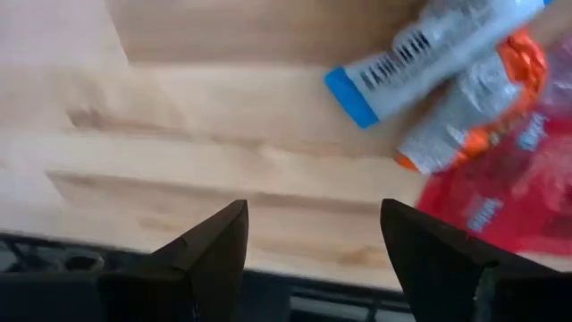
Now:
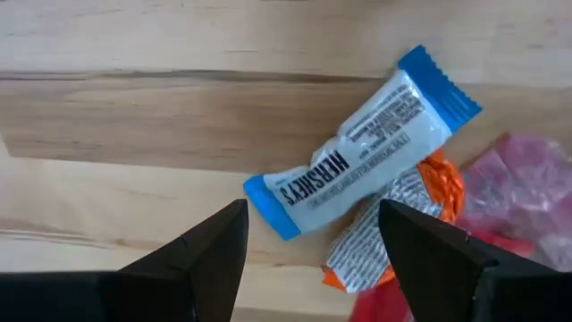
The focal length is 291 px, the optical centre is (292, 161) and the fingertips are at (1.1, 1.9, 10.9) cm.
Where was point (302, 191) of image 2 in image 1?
[384, 77]
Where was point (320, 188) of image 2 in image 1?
[401, 71]
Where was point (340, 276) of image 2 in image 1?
[414, 161]
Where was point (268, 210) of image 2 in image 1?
[348, 101]
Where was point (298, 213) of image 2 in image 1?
[378, 100]
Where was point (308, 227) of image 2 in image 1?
[387, 113]
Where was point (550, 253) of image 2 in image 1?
out of view
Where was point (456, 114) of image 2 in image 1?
out of view
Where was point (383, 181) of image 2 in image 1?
[465, 60]
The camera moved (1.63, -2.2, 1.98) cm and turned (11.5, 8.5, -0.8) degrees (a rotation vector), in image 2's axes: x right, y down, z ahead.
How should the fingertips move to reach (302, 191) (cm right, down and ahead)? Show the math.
Same point in image 1: (384, 77)
Lens distortion: small
Without the rotation = (384, 77) rotated by (-11.5, -8.5, 0.8) degrees = (337, 140)
Shift in y = 140 - 191 = -51 px
Pixels from centre = 140 - 161 = -21 px
Depth = (focal length * move down - pixels from centre * move ahead) / shift = (291 * (-2.2) - (-21) * 1.98) / (-51) = (-640.2 - (-41.58)) / (-51) = -598.62 / (-51) = 11.7 cm
Right of the camera = (x - centre x) * depth / focal length = (302 - 292) * 11.7 / 291 = 0.4 cm
Down from the camera = (y - centre y) * depth / focal length = (191 - 161) * 11.7 / 291 = 1.2 cm
From the fingertips = (right, down, depth) - fingertips = (0.4, 1.2, 11.7) - (1.1, 1.9, 10.9) = (-0.7, -0.7, 0.8) cm
Between the fingers? maybe
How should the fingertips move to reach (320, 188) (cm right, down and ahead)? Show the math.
Same point in image 1: (401, 71)
Lens distortion: small
Without the rotation = (401, 71) rotated by (-11.5, -8.5, 0.8) degrees = (352, 136)
Shift in y = 136 - 188 = -52 px
Pixels from centre = 136 - 161 = -25 px
Depth = (focal length * move down - pixels from centre * move ahead) / shift = (291 * (-2.2) - (-25) * 1.98) / (-52) = (-640.2 - (-49.5)) / (-52) = -590.7 / (-52) = 11.4 cm
Right of the camera = (x - centre x) * depth / focal length = (320 - 292) * 11.4 / 291 = 1.1 cm
Down from the camera = (y - centre y) * depth / focal length = (188 - 161) * 11.4 / 291 = 1.1 cm
From the fingertips = (right, down, depth) - fingertips = (1.1, 1.1, 11.4) - (1.1, 1.9, 10.9) = (0.0, -0.8, 0.5) cm
Between the fingers? maybe
